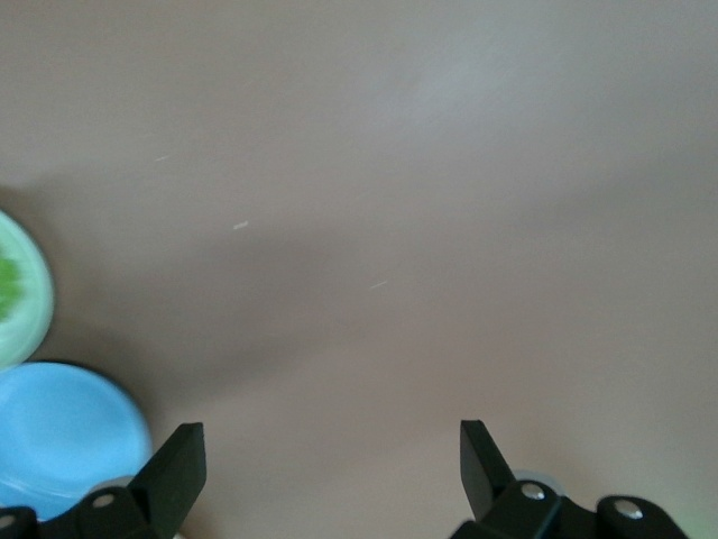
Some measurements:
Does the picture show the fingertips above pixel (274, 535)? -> yes
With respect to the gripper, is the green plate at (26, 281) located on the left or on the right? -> left
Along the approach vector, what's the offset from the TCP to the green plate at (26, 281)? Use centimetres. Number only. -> 28.4
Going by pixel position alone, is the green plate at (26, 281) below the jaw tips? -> no
